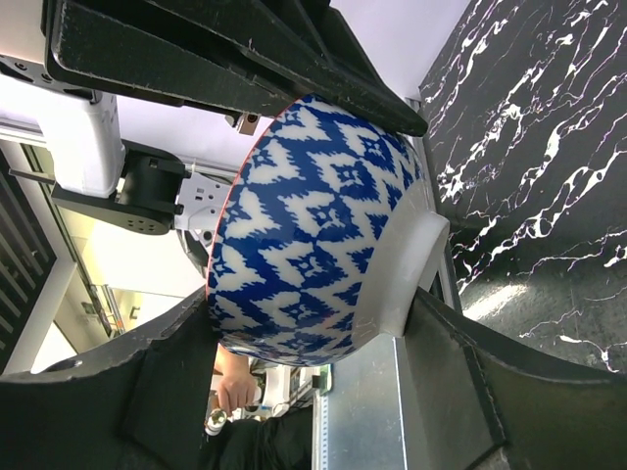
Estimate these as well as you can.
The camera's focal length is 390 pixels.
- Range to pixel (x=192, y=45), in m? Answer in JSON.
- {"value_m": 0.132}
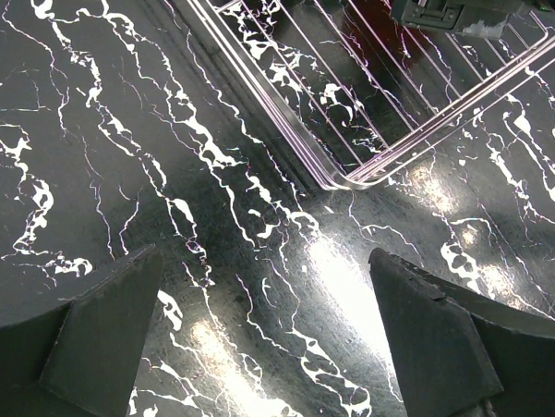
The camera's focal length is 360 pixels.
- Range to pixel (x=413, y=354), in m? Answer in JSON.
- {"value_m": 0.110}
